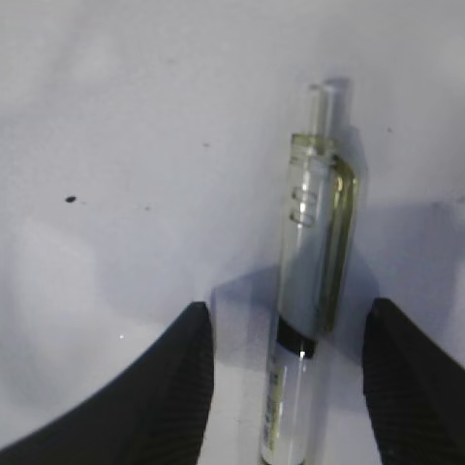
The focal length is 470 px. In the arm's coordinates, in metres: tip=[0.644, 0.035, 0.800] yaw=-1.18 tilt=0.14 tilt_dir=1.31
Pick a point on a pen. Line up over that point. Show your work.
Pen: at (307, 292)
Spot straight below the gripper: (285, 313)
Offset right in the picture ≈ 0.005 m
Offset up in the picture ≈ 0.010 m
Picture right, in the arm's axes = (cos(yaw), sin(yaw)) = (cos(-1.18), sin(-1.18)) = (0.381, -0.925)
Picture up, in the arm's axes = (-sin(yaw), cos(yaw)) = (0.925, 0.381)
Move = offset right · picture right + offset up · picture up = 0.005 · (0.381, -0.925) + 0.010 · (0.925, 0.381) = (0.011, -0.001) m
Goal = tip + move = (0.644, 0.035) + (0.011, -0.001) = (0.655, 0.034) m
Length of the move = √(0.011² + (-0.001)²) = 0.011 m
Lined up to begin with (within 0.02 m)? 0.011 < 0.02, so yes
